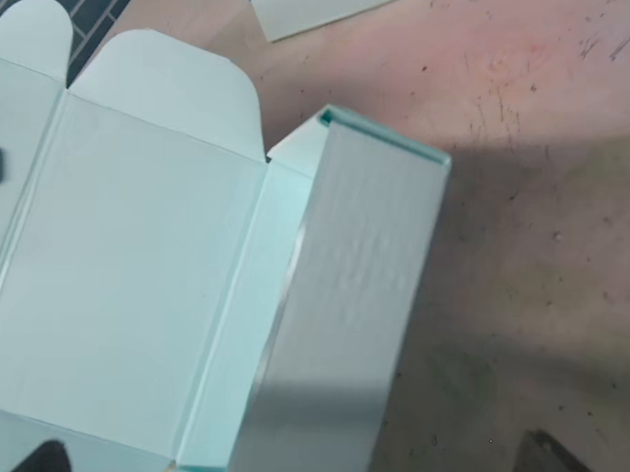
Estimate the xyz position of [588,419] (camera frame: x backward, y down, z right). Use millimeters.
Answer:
(-183, 61, 98)

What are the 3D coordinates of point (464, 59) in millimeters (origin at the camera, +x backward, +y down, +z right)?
(-297, -106, 95)

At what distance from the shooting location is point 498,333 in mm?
212

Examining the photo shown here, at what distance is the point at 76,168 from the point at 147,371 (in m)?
0.09

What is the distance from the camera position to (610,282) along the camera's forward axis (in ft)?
0.65

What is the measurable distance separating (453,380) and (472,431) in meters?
0.02

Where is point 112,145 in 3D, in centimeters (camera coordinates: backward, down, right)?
(-21.1, -4.0, -9.5)

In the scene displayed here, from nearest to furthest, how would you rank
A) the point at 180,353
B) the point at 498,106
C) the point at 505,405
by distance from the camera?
the point at 505,405
the point at 180,353
the point at 498,106

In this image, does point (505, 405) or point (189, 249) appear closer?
point (505, 405)

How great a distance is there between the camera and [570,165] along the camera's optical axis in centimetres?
23.0

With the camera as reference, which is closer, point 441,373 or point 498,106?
point 441,373

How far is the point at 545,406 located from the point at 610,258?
0.06 metres

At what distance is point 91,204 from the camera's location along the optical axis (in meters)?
0.21

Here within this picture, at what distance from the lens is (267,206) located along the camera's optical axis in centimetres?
22.3

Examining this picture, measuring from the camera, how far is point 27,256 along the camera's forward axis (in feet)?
0.68

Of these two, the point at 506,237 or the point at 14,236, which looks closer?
the point at 14,236

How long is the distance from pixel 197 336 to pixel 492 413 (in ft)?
0.42

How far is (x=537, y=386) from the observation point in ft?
0.64

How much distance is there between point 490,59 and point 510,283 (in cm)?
14.0

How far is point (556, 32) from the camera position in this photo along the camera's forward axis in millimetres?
271

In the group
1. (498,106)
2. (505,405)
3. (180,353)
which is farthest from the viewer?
(498,106)

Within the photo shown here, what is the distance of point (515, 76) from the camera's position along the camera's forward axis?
27.0cm

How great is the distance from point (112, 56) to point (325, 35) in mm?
231
